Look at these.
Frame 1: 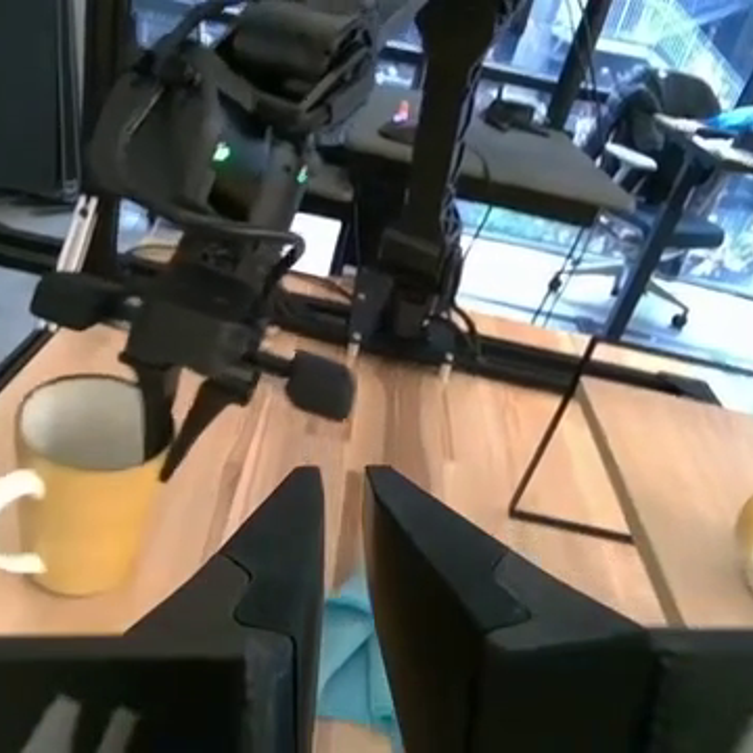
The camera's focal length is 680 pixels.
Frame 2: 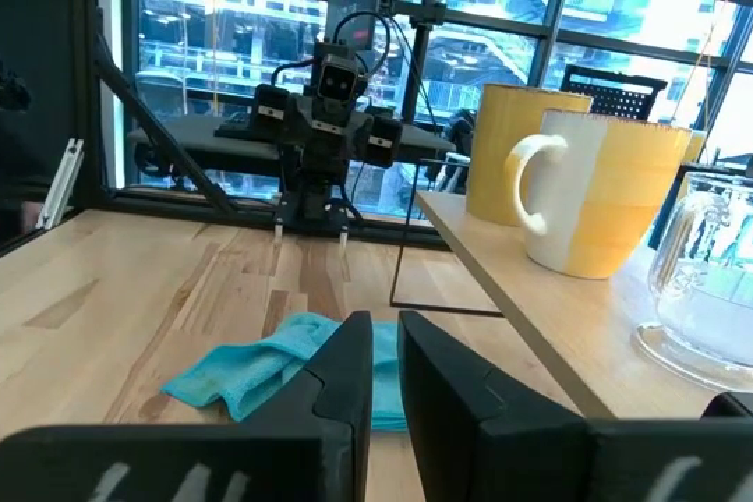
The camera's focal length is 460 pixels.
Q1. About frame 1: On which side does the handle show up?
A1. left

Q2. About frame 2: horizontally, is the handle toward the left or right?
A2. right

